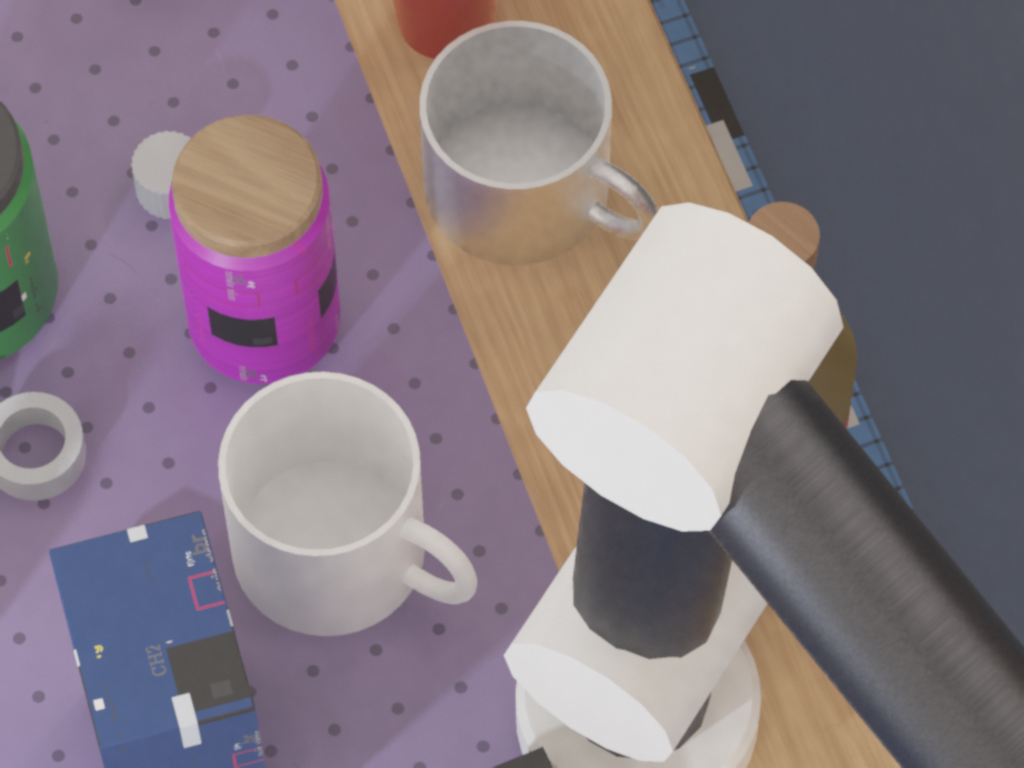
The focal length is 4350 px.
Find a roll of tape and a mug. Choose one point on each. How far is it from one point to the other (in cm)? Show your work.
Roll of tape: at (56, 470), depth ≈ 204.9 cm
Mug: at (330, 495), depth ≈ 205.9 cm
Gap in the image plane ≈ 12.9 cm
Depth gap = 205.9 - 204.9 = 1.0 cm
Straight-line distance = √(gap in the image plane² + depth gap²) = √(12.9² + 1.0²) = 12.9 cm
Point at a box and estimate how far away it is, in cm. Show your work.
Location: (158, 648)
Opposite edges: (81, 677), (235, 638)
Apparent span = √((235 - 81)² + (677 - 638)²) = 159 px
Actual span ≈ 6.7 cm
Depth = focal length × actual span / apparent span = 4350 × 6.7 / 159 = 183.3 cm
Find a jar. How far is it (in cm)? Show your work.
Location: (255, 249)
Opposite edges: (178, 262), (333, 236)
Apparent span = √((333 - 178)² + (262 - 236)²) = 157 px
Actual span ≈ 7.2 cm
Depth = focal length × actual span / apparent span = 4350 × 7.2 / 157 = 199.5 cm
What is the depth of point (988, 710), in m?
1.627
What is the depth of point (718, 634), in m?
1.876
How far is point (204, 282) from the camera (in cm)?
199.9
